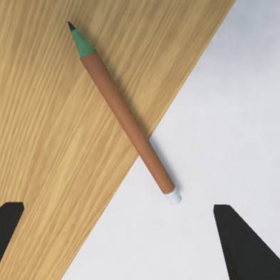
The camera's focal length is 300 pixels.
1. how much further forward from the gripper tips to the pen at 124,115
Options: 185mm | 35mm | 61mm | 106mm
61mm
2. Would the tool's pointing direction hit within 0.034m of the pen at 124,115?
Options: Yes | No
Yes
